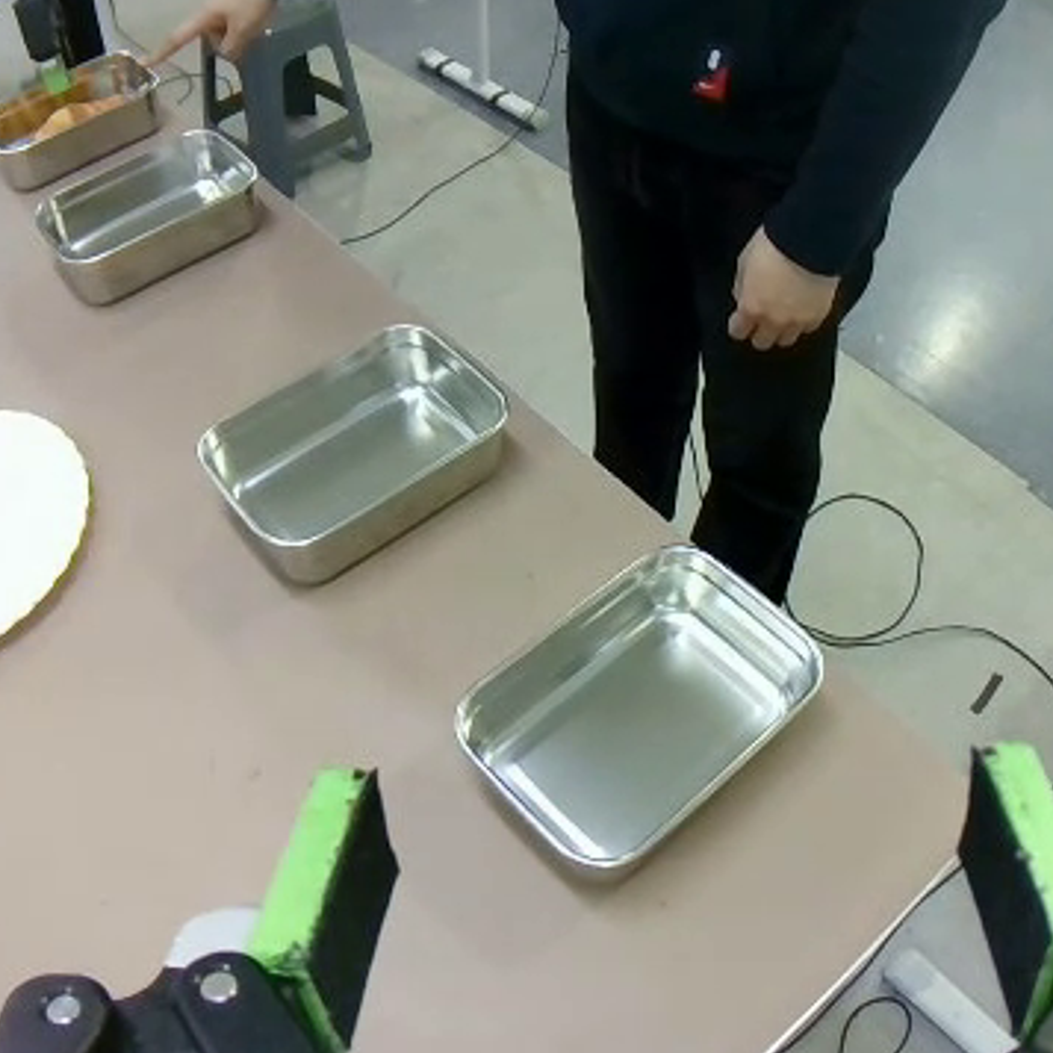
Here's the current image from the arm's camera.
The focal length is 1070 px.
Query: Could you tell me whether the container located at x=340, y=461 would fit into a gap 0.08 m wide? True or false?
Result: false
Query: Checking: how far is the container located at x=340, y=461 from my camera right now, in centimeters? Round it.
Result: 72
